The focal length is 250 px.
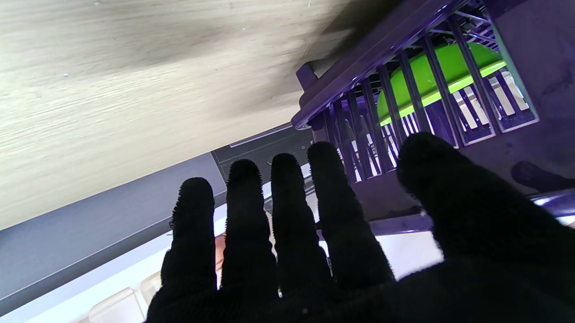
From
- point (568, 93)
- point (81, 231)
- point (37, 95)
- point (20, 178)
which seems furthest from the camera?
point (81, 231)

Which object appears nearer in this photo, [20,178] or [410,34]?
[410,34]

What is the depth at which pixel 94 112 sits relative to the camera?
0.674 feet

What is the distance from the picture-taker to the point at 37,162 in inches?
9.37

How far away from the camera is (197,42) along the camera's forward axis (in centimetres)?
18.3

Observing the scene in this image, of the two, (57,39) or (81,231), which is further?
(81,231)

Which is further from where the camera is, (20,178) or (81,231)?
(81,231)

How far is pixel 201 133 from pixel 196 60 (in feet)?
0.61

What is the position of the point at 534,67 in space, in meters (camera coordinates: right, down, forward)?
(0.134, -0.051, 0.132)

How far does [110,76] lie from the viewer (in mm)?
173

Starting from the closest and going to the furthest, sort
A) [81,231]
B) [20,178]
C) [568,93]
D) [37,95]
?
1. [568,93]
2. [37,95]
3. [20,178]
4. [81,231]

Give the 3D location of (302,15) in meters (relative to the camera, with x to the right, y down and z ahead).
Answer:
(0.011, -0.123, 0.208)

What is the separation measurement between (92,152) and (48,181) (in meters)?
0.08

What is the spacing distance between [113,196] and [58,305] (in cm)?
19.8

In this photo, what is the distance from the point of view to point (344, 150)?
10.09 inches

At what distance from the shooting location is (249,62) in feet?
0.79

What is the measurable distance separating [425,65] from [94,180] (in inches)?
17.44

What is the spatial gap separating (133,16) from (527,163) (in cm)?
23.3

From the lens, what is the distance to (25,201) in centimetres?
31.5

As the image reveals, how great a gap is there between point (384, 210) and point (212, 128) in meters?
0.28

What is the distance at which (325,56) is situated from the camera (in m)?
0.31

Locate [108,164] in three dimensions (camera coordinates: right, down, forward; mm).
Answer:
(-243, 6, 327)

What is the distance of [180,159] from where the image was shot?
0.46 m
